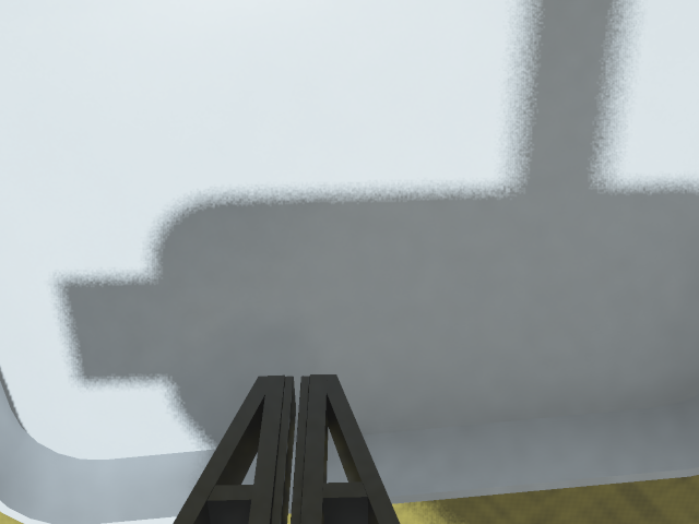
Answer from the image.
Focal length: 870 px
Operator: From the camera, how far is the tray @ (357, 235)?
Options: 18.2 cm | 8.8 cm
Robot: 18.2 cm
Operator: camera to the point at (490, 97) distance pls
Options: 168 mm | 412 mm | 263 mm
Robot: 168 mm
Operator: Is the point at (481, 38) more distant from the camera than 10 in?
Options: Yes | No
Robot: No
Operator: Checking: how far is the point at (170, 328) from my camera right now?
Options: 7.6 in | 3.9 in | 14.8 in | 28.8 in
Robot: 7.6 in
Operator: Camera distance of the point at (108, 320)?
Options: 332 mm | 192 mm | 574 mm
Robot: 192 mm
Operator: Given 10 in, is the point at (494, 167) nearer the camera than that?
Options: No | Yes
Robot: Yes
